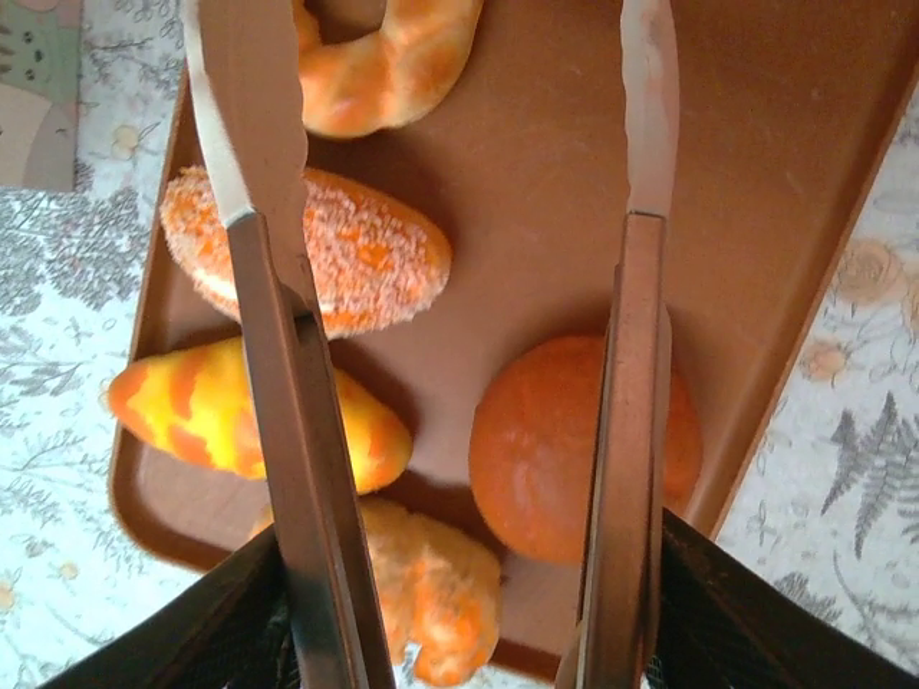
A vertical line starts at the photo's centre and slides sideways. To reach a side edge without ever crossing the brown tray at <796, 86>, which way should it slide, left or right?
left

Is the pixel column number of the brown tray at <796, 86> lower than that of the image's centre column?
no

